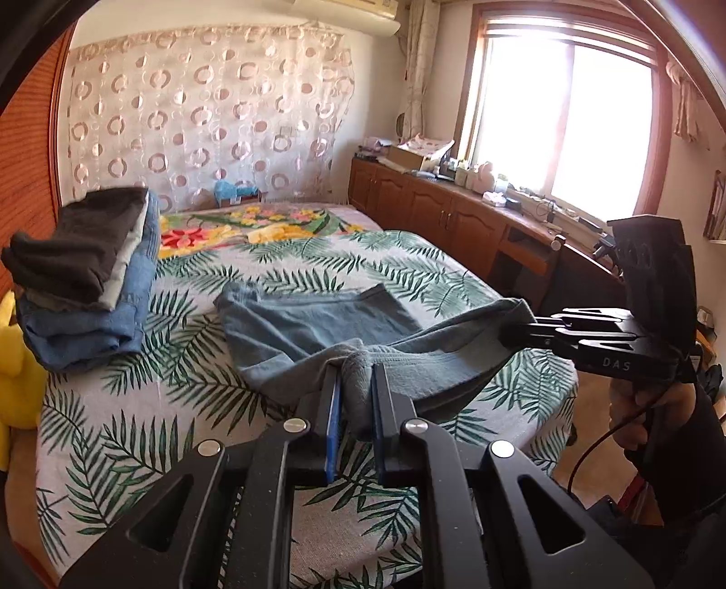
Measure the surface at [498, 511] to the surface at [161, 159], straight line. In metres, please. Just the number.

2.19

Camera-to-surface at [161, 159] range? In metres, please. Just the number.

1.39

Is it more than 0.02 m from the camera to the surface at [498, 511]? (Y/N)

Y

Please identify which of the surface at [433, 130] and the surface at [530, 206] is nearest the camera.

surface at [530, 206]

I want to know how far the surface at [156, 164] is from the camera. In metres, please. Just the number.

1.39

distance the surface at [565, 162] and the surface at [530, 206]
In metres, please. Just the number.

0.42

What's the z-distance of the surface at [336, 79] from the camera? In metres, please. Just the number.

1.65

